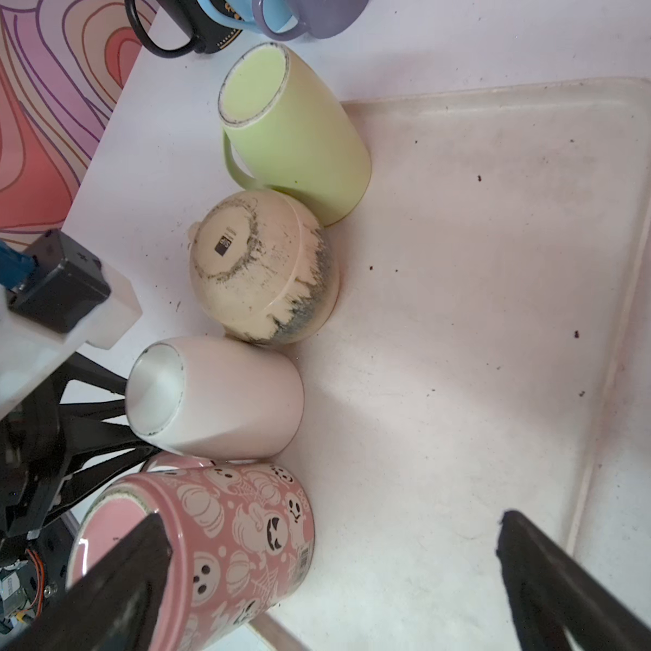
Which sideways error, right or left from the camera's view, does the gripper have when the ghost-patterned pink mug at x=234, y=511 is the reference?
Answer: Right
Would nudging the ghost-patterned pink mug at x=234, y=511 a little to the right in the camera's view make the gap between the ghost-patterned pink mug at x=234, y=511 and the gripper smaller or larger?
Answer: Smaller
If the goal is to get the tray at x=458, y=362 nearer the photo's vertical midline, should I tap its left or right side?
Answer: Right
